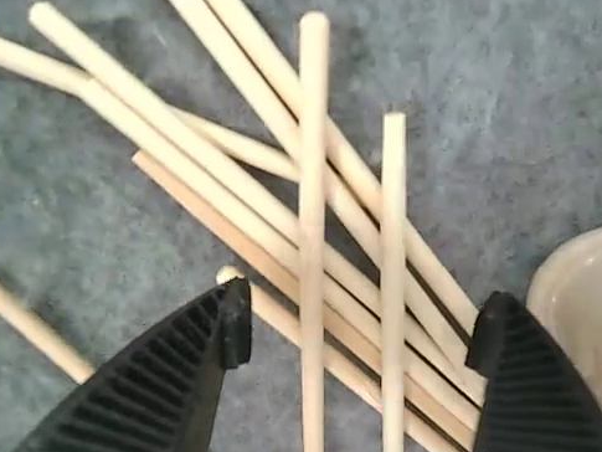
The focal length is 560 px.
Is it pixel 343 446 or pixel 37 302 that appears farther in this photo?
pixel 343 446

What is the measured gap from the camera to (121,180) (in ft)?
0.448

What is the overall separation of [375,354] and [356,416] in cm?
2.5

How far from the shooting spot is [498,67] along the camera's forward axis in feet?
0.430

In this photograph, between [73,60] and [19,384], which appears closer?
[73,60]

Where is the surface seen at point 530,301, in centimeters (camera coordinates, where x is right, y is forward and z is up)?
(6.0, 14.7, -2.0)

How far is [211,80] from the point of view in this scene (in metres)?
0.128

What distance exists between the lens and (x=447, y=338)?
0.150 meters

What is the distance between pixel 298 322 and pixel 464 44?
0.266ft

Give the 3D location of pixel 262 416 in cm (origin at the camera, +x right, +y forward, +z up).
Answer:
(-1.1, 16.5, -5.5)

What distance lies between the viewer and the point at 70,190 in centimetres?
13.7

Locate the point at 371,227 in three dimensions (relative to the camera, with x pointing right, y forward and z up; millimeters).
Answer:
(17, 138, 0)

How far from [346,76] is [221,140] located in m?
0.033

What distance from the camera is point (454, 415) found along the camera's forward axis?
163mm

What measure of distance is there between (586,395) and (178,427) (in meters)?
0.066

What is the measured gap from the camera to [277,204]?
0.440ft

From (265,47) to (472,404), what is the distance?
0.114 m

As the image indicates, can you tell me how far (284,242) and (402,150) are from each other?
3.6 centimetres

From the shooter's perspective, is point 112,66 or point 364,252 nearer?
point 112,66

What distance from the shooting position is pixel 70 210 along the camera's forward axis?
0.139 metres

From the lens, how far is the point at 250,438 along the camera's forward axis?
0.168 m

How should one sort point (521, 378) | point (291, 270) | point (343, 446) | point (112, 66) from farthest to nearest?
point (343, 446), point (291, 270), point (112, 66), point (521, 378)

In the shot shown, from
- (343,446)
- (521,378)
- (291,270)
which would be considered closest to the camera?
(521,378)
